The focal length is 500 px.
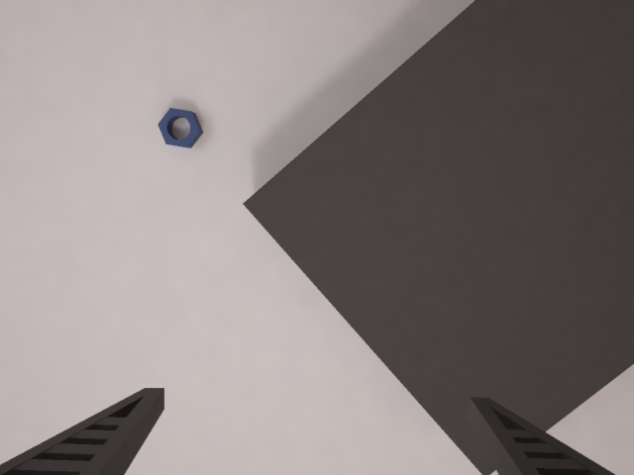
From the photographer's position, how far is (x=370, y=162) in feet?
1.020

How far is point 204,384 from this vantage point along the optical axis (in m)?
0.396

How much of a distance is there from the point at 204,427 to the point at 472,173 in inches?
11.03

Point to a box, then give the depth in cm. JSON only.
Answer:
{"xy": [481, 213], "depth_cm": 31.6}

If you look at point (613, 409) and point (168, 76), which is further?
point (613, 409)

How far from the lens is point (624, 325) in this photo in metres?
0.327

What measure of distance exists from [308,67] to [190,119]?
0.092 m

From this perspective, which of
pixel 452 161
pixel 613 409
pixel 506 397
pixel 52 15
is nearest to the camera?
pixel 452 161

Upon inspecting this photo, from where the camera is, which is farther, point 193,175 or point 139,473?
point 139,473

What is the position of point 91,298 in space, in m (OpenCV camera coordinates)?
(-0.172, 0.047, 0.385)

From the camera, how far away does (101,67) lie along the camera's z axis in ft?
1.186

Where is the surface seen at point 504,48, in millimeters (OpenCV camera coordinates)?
(113, -113, 302)

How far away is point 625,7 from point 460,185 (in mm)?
141

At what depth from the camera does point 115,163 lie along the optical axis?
37.1cm

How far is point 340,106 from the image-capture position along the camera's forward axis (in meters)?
0.367

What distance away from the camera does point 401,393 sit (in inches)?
15.67

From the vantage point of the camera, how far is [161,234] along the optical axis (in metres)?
0.379

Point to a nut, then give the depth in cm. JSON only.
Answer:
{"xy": [168, 124], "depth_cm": 35.8}

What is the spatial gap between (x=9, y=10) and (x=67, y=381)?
0.277m
